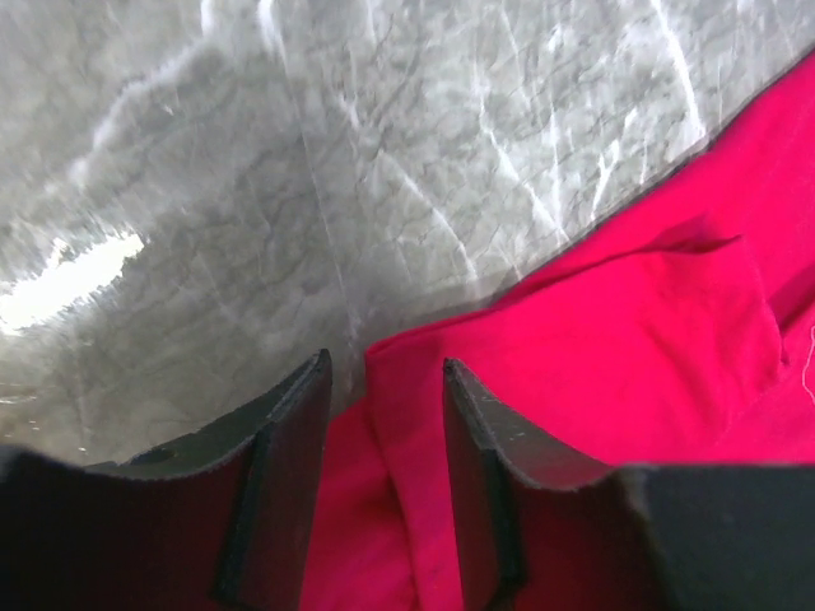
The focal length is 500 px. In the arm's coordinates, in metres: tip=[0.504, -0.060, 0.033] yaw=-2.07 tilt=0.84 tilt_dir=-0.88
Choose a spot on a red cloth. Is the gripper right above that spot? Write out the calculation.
Red cloth: at (657, 344)
Where the gripper would land: (372, 359)
Offset right in the image ≈ 0.125 m
Offset up in the image ≈ -0.003 m
Image right, in the arm's axes = (cos(yaw), sin(yaw)) = (cos(-2.07), sin(-2.07)) = (-0.479, -0.878)
Image up, in the arm's axes = (-sin(yaw), cos(yaw)) = (0.878, -0.479)
Move = offset right × image right + offset up × image up = 0.125 × (-0.479, -0.878) + (-0.003) × (0.878, -0.479) = (-0.063, -0.108) m
Target = tip + move = (0.504, -0.060) + (-0.063, -0.108) = (0.441, -0.168) m
Distance to move = √((-0.063)² + (-0.108)²) = 0.125 m
Lined up (within 0.02 m)? 0.125 ≥ 0.02, so no
